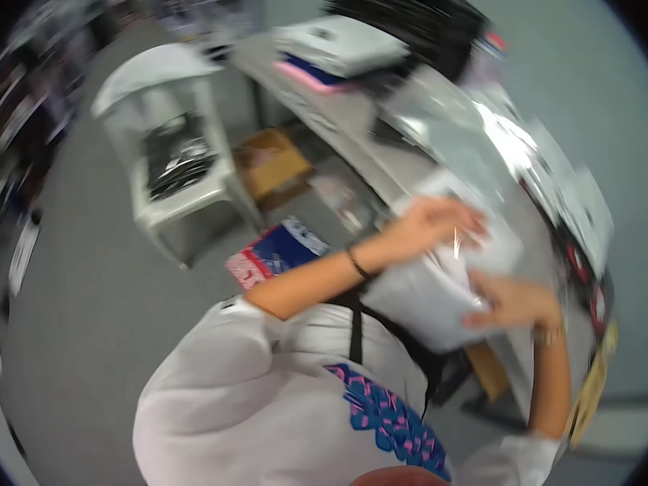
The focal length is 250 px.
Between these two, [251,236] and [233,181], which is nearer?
[233,181]

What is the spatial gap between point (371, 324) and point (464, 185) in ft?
1.109

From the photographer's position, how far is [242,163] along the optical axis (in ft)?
3.310

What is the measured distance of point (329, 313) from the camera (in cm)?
46.5

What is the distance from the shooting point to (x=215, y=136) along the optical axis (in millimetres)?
757

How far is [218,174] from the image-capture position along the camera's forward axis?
0.707m

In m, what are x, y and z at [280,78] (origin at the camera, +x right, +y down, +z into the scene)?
(-0.118, -0.461, 0.577)

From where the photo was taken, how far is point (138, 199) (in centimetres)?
64.9

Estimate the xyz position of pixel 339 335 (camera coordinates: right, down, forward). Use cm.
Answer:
(2.9, 16.7, 42.8)

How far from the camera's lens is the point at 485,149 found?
18.46 inches

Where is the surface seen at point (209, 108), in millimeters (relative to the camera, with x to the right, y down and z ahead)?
(-423, -511, 760)

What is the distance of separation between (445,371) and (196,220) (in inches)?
48.75

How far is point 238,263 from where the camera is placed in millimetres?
1000

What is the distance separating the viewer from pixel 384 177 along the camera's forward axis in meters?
0.490

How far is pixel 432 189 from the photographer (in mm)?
434

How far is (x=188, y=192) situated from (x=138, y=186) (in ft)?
0.677

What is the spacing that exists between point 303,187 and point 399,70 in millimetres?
723

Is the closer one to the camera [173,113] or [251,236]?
[173,113]

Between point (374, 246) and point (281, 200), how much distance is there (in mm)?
874

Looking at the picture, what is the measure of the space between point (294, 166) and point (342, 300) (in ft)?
2.399
